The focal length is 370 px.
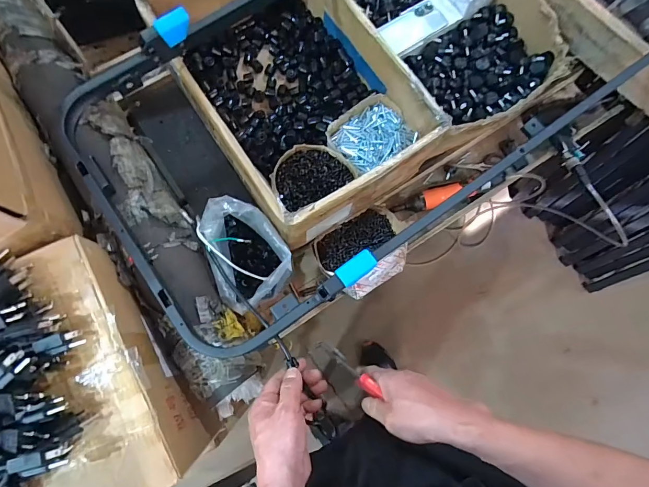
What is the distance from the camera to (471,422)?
0.406 metres

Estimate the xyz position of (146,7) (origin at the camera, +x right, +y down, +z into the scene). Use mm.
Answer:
(-316, -419, 654)

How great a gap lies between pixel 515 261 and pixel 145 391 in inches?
60.90

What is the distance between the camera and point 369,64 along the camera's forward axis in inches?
30.24

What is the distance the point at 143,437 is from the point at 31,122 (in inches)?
21.18

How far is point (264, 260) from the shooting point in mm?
687

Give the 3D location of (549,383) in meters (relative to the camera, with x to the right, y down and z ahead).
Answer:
(0.883, 0.549, 1.474)

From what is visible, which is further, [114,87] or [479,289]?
[479,289]

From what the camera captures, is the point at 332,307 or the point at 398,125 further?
the point at 332,307

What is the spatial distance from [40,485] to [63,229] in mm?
331

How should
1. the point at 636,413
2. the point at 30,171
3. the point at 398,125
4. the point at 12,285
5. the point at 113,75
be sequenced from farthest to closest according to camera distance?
the point at 636,413, the point at 398,125, the point at 113,75, the point at 30,171, the point at 12,285

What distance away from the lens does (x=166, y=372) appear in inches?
20.81

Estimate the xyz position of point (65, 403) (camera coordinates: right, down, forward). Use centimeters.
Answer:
(-31.2, 19.3, 42.8)

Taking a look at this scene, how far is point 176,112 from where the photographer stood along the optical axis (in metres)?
0.815

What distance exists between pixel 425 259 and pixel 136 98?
1090 mm

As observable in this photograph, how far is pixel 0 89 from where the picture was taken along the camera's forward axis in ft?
1.754

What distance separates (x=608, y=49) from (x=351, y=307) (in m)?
1.010

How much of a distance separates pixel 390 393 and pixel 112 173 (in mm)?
523

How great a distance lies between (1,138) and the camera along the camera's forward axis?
46.9 centimetres

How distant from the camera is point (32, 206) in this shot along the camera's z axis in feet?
1.545

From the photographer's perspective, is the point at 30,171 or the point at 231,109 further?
the point at 231,109

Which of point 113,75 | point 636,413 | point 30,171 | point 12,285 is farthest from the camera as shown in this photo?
point 636,413

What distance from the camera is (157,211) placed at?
57.1cm
